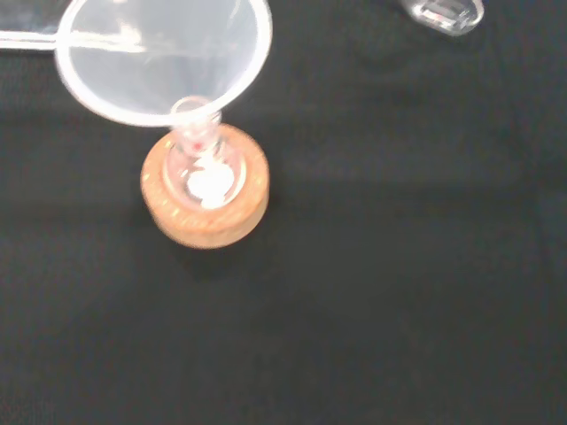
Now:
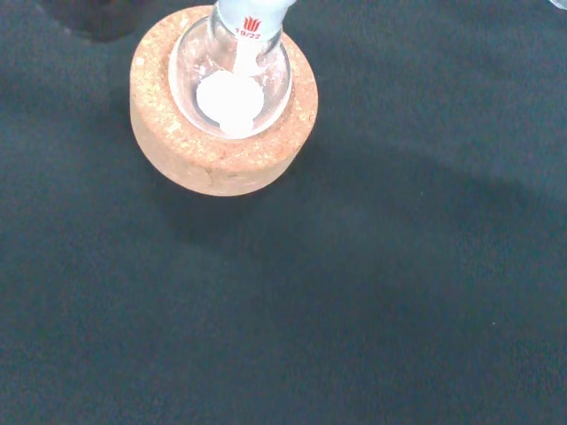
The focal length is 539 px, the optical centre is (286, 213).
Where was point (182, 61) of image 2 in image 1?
[171, 170]
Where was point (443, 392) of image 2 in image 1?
[402, 343]
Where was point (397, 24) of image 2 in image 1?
[324, 89]
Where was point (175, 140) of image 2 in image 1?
[178, 220]
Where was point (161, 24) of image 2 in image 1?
[155, 148]
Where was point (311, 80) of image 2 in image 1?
[259, 155]
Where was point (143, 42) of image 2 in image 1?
[145, 164]
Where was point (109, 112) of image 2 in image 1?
[137, 211]
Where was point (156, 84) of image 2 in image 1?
[158, 189]
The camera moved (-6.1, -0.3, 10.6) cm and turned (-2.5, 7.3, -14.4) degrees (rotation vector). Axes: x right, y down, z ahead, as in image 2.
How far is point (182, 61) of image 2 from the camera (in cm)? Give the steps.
Match in image 1: (171, 170)
Lens distortion: small
With the camera's turn undone = (171, 170) rotated by (2.5, -7.3, 14.4) degrees = (115, 107)
Shift in x = 115 − 182 = -67 px
Pixels from centre = 115 − 286 = -171 px
Depth = (focal length × move right − pixels from centre × move ahead) ÷ shift = (539 × (-6.1) − (-171) × 10.6) ÷ (-67) = (-3287.9 − (-1812.6)) ÷ (-67) = -1475.3 ÷ (-67) = 22.0 cm
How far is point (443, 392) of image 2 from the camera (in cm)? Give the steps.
Match in image 1: (402, 343)
Lens distortion: small
With the camera's turn undone = (402, 343) rotated by (2.5, -7.3, 14.4) degrees = (300, 332)
Shift in x = 300 − 443 = -143 px
Pixels from centre = 300 − 286 = 14 px
Depth = (focal length × move right − pixels from centre × move ahead) ÷ shift = (539 × (-6.1) − 14 × 10.6) ÷ (-143) = (-3287.9 − 148.4) ÷ (-143) = -3436.3 ÷ (-143) = 24.0 cm
